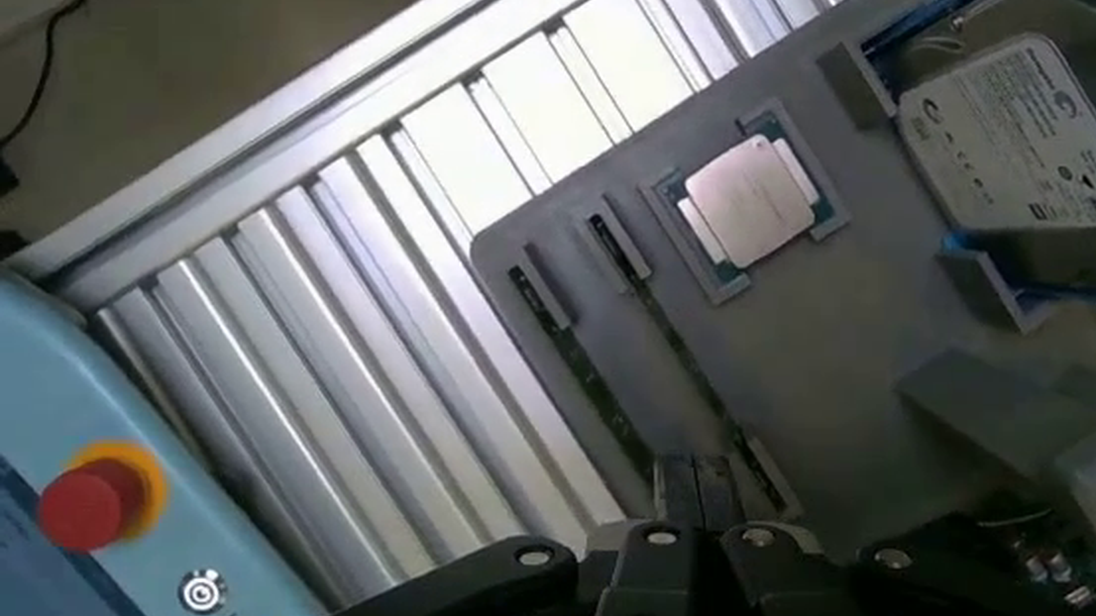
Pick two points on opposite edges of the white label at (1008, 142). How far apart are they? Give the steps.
Real size ≈ 6.1 cm
Edge pixels: (967, 61), (1054, 230)
Size in the image = √((1054 - 967)² + (230 - 61)²) = 190 px
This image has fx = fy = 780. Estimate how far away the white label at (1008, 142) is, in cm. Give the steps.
Depth = focal length · real size / size in the image = 780 · 6.1 / 190 = 25.0 cm
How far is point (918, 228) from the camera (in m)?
0.318
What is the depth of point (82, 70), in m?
1.204
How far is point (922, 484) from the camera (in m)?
0.320
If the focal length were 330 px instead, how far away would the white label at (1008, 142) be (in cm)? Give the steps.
Depth = focal length · real size / size in the image = 330 · 6.1 / 190 = 10.6 cm
